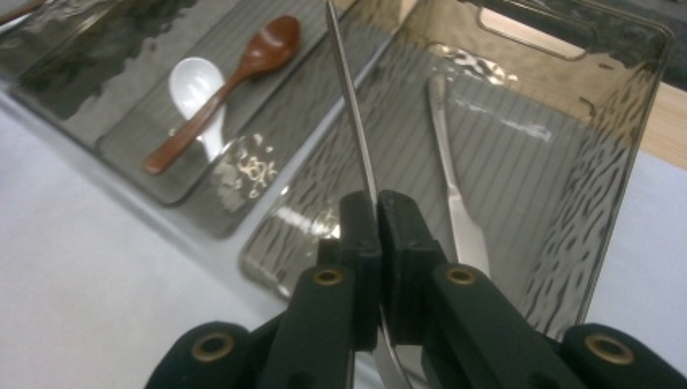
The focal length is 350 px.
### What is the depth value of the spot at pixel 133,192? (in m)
0.28 m.

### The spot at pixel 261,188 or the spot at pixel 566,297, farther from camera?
The spot at pixel 261,188.

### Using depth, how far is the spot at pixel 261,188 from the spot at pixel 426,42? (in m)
0.19 m.

